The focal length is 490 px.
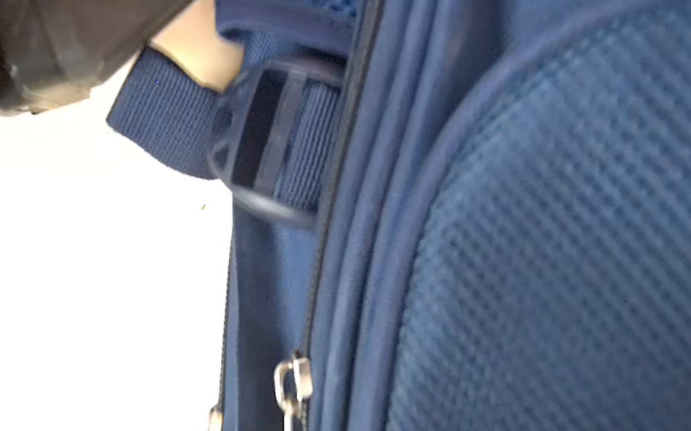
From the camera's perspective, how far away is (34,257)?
21.1 cm

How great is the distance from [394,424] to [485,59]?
2.11 inches

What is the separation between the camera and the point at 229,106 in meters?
0.111

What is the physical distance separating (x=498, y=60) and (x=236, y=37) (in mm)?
63

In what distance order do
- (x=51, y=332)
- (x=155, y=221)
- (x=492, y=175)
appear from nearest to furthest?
(x=492, y=175) < (x=155, y=221) < (x=51, y=332)

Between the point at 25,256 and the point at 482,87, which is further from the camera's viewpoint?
the point at 25,256

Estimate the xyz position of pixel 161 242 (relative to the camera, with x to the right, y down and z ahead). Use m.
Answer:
(-0.069, 0.010, 0.175)

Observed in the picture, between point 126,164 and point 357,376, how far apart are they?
148 mm

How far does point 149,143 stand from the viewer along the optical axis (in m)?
0.120

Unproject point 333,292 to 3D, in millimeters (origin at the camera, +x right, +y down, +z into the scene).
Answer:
(-2, 13, 84)

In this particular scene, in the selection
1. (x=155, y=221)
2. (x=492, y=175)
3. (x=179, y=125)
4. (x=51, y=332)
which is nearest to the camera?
(x=492, y=175)

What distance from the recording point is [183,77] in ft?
0.384

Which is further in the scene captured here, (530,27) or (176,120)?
(176,120)

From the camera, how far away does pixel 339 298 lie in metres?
0.082

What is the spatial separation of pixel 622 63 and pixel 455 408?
4.8cm

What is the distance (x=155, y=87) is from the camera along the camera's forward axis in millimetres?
118

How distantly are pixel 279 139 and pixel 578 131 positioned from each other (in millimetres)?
55

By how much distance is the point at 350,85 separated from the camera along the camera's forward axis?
0.086m

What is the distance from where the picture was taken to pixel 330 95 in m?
0.102

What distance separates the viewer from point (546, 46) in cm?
7.3

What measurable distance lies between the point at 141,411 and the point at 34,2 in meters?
0.133

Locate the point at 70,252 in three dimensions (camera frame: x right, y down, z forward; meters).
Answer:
(-0.121, 0.015, 0.200)

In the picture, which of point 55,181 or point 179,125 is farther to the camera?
point 55,181
